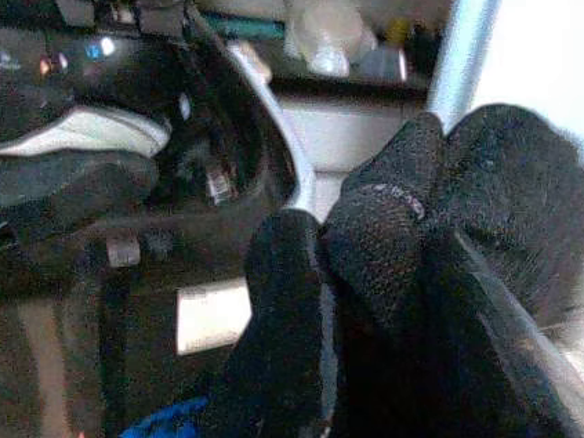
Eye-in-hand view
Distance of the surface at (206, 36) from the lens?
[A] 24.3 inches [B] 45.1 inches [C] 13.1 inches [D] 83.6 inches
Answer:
A
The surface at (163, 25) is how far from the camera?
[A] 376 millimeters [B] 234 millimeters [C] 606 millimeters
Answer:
C
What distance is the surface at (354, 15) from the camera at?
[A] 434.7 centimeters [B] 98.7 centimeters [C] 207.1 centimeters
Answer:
B
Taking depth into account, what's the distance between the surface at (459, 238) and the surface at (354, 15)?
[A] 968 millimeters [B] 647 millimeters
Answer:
A
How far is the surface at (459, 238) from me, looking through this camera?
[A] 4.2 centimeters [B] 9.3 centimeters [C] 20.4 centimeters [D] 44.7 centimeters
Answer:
B
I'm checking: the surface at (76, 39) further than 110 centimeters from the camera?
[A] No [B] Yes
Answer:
A
